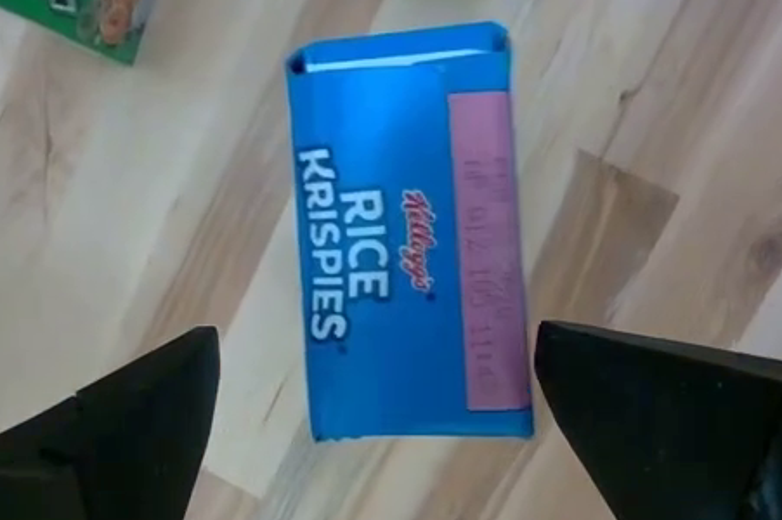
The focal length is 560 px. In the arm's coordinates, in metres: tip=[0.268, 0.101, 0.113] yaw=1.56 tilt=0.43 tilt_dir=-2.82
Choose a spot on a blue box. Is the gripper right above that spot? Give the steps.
Blue box: at (410, 234)
Going straight down, the gripper lands at: (375, 350)
Offset right in the image ~ 0.007 m
Offset up in the image ~ 0.021 m
Image right, in the arm's axes = (cos(yaw), sin(yaw)) = (cos(1.56), sin(1.56)) = (0.011, 1.000)
Image up, in the arm's axes = (-sin(yaw), cos(yaw)) = (-1.000, 0.011)
Move = offset right * image right + offset up * image up = 0.007 * (0.011, 1.000) + 0.021 * (-1.000, 0.011) = (-0.021, 0.007) m
Goal = tip + move = (0.268, 0.101) + (-0.021, 0.007) = (0.247, 0.108) m
Distance to move = sqrt((-0.021)**2 + 0.007**2) = 0.022 m
Lined up (within 0.02 m)? 0.022 >= 0.02, so no
